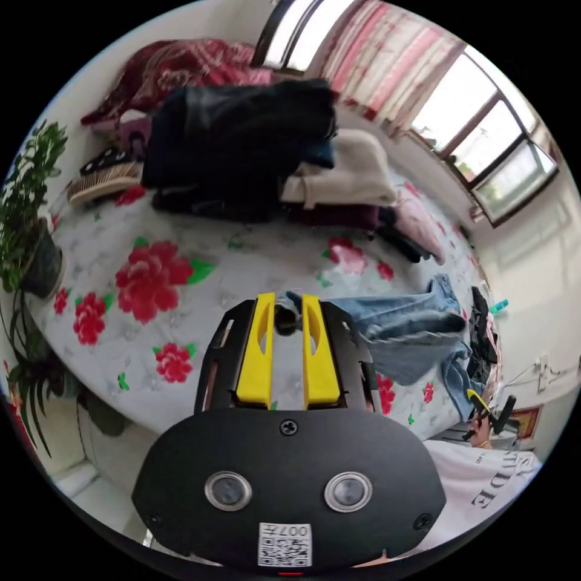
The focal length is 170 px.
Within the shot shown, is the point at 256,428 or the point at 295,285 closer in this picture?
the point at 256,428

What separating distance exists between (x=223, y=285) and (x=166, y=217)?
0.864 feet

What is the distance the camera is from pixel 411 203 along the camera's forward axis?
478 millimetres

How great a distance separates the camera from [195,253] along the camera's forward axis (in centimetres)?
34.9

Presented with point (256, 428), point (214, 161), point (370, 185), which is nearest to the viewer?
point (256, 428)

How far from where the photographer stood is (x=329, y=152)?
25.7 centimetres

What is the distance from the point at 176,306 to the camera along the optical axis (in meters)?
0.298

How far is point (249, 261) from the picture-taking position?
1.263ft

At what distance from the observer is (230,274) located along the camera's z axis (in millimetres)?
360

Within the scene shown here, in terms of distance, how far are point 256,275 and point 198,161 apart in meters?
0.260

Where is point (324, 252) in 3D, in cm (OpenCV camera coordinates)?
(9.0, -11.9, 46.5)

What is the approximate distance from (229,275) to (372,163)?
426mm

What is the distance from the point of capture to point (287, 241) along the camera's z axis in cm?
44.0

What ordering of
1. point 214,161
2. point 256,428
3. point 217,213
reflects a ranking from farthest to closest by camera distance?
point 217,213 > point 214,161 > point 256,428

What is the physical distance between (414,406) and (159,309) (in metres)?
0.727

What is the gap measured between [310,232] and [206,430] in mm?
497

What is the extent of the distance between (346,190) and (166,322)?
478 mm

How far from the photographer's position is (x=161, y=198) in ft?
1.078

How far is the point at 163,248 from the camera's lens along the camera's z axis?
32.5cm

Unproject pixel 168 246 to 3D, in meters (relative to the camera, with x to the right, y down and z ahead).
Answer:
(-0.294, -0.116, 0.332)

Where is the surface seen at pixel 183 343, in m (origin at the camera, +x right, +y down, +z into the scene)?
(-0.210, 0.093, 0.280)

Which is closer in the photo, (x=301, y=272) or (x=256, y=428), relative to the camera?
(x=256, y=428)
